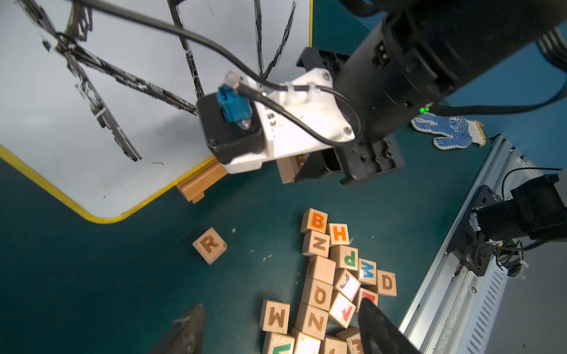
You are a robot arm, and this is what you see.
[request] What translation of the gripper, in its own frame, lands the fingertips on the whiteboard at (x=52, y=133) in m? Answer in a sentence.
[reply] From the current fingertip position, the whiteboard at (x=52, y=133) is reached by moving 0.168m to the left, 0.056m up and 0.085m forward.
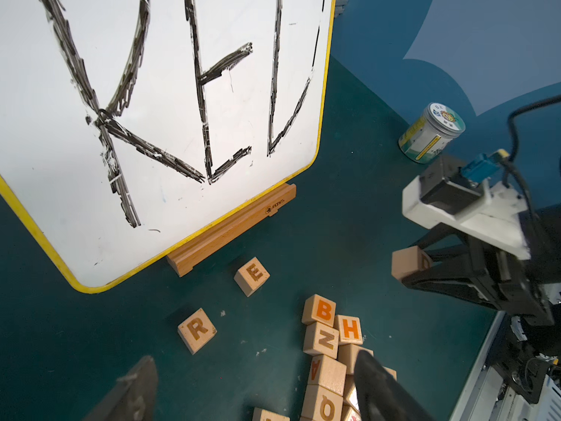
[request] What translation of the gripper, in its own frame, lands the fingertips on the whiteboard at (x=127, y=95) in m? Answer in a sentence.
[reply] From the current fingertip position, the whiteboard at (x=127, y=95) is reached by moving 0.090m to the left, 0.076m up and 0.133m forward.
